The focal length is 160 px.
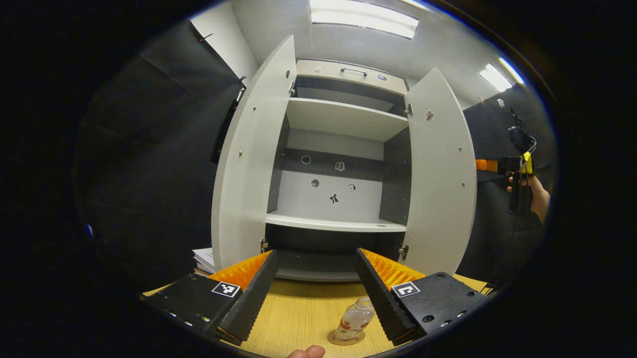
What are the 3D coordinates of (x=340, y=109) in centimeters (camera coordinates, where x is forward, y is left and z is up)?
(55.2, -8.6, 31.5)

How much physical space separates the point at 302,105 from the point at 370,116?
272mm

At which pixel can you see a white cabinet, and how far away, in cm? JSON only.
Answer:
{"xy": [343, 271], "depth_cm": 52.8}

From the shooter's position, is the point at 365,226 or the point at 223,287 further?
the point at 365,226

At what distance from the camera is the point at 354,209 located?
76.6cm

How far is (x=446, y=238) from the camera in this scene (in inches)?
11.24

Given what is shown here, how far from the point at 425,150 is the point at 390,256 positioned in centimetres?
47.6

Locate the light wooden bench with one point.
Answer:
(299, 313)

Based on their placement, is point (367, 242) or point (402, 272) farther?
point (367, 242)

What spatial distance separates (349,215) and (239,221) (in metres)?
0.60

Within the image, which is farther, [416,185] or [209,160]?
[209,160]

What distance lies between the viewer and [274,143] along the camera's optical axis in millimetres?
439

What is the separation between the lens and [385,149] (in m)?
0.77

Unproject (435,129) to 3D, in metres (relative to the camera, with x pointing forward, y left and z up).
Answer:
(0.378, -0.375, 0.188)

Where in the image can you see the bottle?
[354,319]

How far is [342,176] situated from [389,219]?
1.064 ft

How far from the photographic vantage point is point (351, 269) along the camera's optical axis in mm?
545

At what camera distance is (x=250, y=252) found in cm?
30.5

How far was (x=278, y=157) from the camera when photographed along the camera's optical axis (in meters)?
0.63

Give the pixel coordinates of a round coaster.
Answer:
(345, 338)

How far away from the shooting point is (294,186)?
0.75 meters
